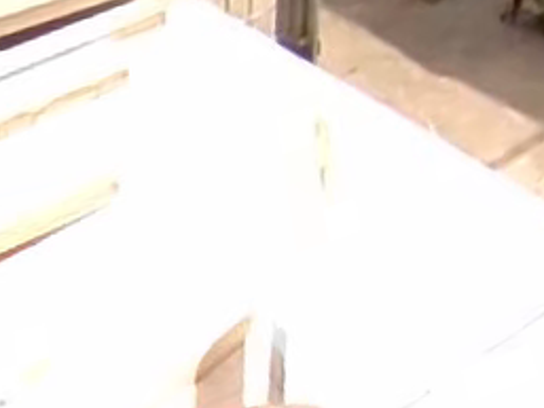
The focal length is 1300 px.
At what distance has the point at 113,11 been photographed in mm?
1082

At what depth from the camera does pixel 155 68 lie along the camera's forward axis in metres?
1.03

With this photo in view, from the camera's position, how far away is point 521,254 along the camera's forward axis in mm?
872

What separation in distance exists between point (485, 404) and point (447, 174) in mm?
216

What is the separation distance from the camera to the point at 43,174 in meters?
0.93

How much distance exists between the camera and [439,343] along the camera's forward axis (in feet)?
2.61

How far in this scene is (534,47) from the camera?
2829 millimetres

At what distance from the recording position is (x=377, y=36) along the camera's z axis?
9.226ft

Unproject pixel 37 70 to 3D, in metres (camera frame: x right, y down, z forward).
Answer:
(-0.185, -0.106, 1.019)

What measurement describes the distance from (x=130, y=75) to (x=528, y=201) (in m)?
0.32

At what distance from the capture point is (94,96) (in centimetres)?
101.2

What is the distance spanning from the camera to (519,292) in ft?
2.77

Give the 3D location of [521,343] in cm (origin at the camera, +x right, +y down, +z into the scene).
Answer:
(15.0, 8.5, 80.7)

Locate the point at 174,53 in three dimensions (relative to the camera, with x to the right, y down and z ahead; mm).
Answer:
(-78, -121, 1048)
